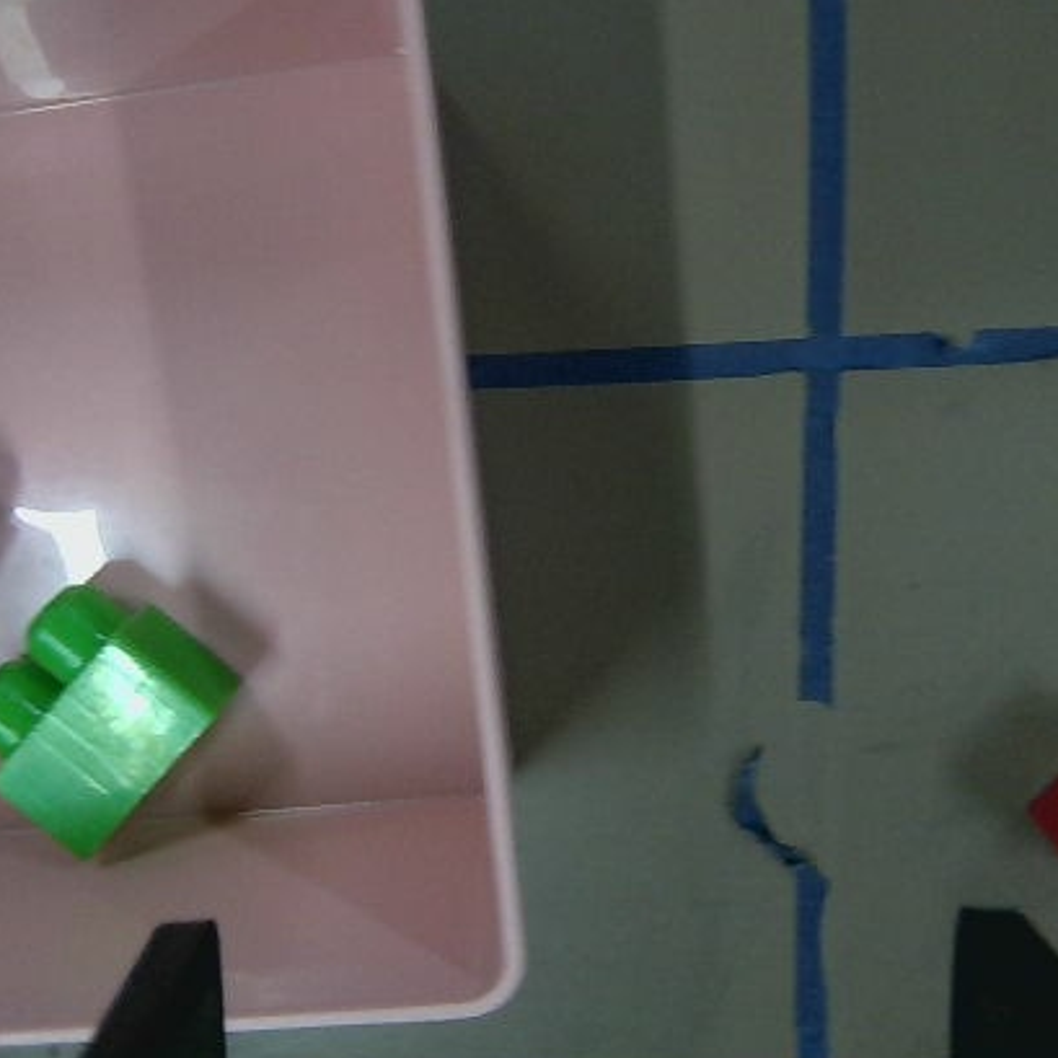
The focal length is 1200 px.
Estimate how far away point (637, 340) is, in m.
0.345
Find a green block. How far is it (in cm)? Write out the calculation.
Pixel: (109, 697)
Opposite edges: (14, 803), (168, 618)
Span in pixels = √((168 - 14)² + (803 - 618)²) = 241 px
Actual span ≈ 6.9 cm
Distance from the camera = focal length × actual span / span in pixels = 1200 × 6.9 / 241 = 34.4 cm
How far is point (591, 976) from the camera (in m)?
0.384
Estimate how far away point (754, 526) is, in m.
0.352
